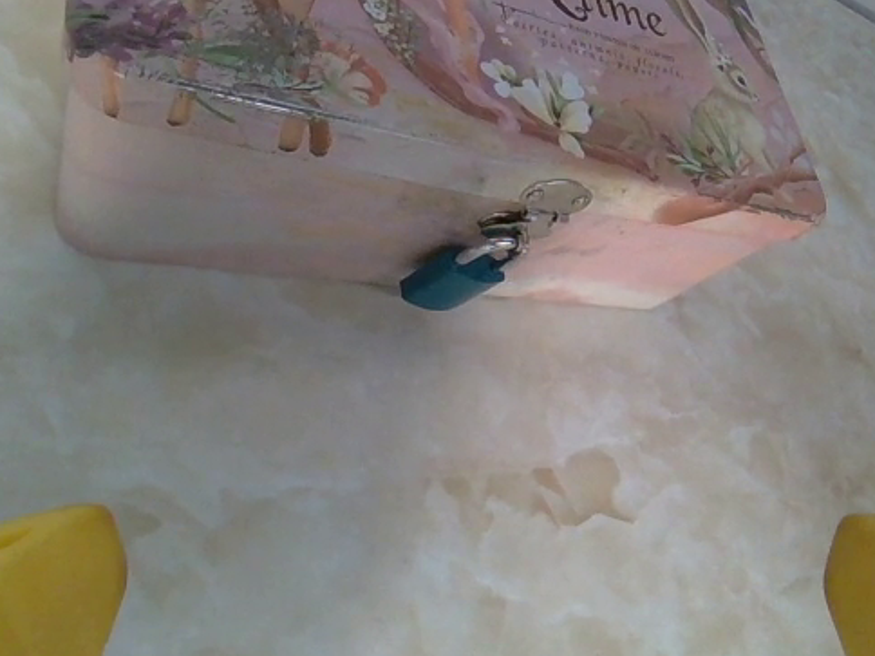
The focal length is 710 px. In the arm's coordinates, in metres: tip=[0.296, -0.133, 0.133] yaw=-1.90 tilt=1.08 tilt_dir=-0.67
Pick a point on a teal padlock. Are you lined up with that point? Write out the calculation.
Teal padlock: pixel (458, 273)
Where the gripper would land if lowered straight down: (223, 619)
Gap right in the image ≈ 0.043 m
Gap up in the image ≈ 0.097 m
Image right, in the arm's axes = (cos(yaw), sin(yaw)) = (cos(-1.90), sin(-1.90)) = (-0.323, -0.946)
Image up, in the arm's axes = (-sin(yaw), cos(yaw)) = (0.946, -0.323)
Move = gap right · image right + gap up · image up = 0.043 · (-0.323, -0.946) + 0.097 · (0.946, -0.323) = (0.078, -0.072) m
Target = tip + move = (0.296, -0.133) + (0.078, -0.072) = (0.374, -0.205) m
Length of the move = √(0.078² + (-0.072)²) = 0.106 m
Lined up (within 0.02 m)? 0.106 ≥ 0.02, so no
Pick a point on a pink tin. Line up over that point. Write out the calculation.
Pink tin: pixel (333, 51)
Where the gripper would land if lowered straight down: (223, 619)
Gap right in the image ≈ -0.019 m, ignoring height (the point only appears right of the landing spot because of the viewpoint)
Gap up in the image ≈ 0.115 m
Image right, in the arm's axes = (cos(yaw), sin(yaw)) = (cos(-1.90), sin(-1.90)) = (-0.323, -0.946)
Image up, in the arm's axes = (-sin(yaw), cos(yaw)) = (0.946, -0.323)
Move = gap right · image right + gap up · image up = -0.019 · (-0.323, -0.946) + 0.115 · (0.946, -0.323) = (0.115, -0.019) m
Target = tip + move = (0.296, -0.133) + (0.115, -0.019) = (0.411, -0.152) m
Length of the move = √(0.115² + (-0.019)²) = 0.117 m
Already lined up (within 0.02 m)? 0.117 ≥ 0.02, so no
